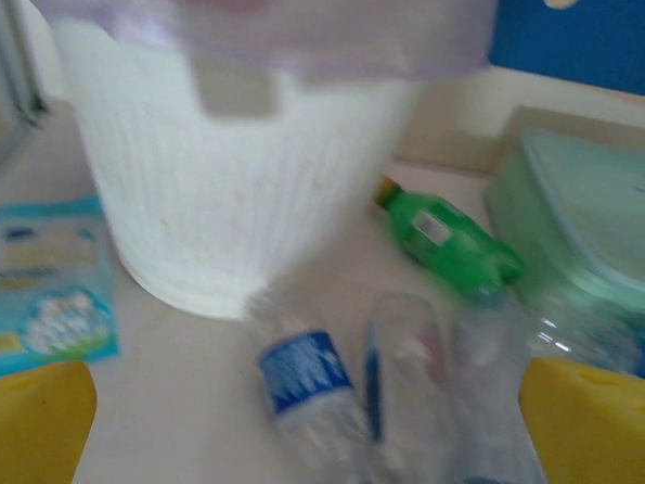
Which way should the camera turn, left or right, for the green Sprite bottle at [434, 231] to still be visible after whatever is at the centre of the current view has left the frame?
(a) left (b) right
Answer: b
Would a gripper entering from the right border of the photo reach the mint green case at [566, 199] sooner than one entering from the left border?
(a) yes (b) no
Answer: a
